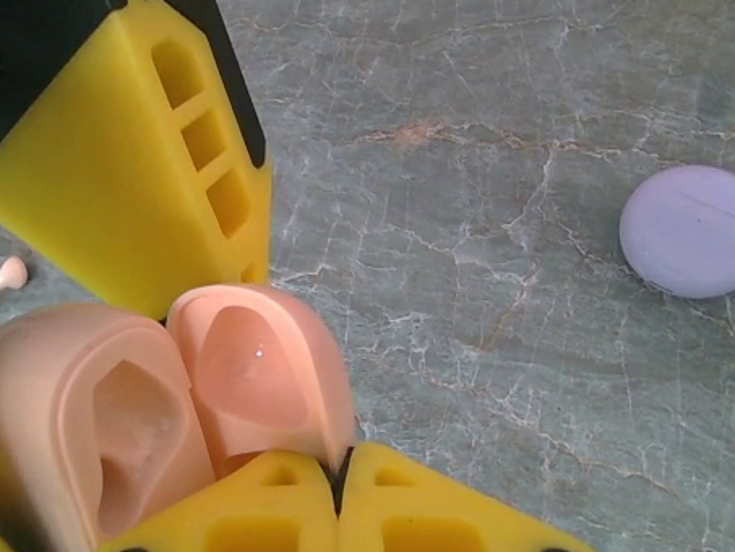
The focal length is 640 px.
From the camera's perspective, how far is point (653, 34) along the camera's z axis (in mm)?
272

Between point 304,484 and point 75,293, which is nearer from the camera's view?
point 304,484

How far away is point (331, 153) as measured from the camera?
11.59 inches

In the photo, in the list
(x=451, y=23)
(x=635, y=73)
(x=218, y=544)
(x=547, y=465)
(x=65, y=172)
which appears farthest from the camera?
(x=451, y=23)

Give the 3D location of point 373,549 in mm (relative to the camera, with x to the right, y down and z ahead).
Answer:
(1, 27, 65)

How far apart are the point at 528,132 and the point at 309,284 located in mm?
116

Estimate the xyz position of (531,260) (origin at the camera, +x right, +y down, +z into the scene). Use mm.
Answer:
(66, -6, 258)

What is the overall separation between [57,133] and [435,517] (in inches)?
3.09

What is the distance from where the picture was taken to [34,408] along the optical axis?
6.6 centimetres

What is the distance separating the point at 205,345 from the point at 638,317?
201 millimetres

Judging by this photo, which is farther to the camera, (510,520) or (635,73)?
(635,73)

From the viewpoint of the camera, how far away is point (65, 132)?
3.77 inches

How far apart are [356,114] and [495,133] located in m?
0.066

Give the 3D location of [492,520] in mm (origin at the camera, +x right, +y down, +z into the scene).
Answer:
(14, 27, 71)

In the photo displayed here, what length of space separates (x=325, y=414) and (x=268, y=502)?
13mm

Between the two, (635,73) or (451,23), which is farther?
(451,23)

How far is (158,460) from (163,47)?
59 mm

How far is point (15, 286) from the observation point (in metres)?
0.311

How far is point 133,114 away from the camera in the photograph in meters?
0.090

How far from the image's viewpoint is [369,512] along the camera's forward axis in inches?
2.83

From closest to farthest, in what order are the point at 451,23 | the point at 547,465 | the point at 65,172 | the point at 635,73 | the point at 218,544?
the point at 218,544, the point at 65,172, the point at 547,465, the point at 635,73, the point at 451,23

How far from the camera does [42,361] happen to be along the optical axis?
69mm

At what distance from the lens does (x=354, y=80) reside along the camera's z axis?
0.994 feet
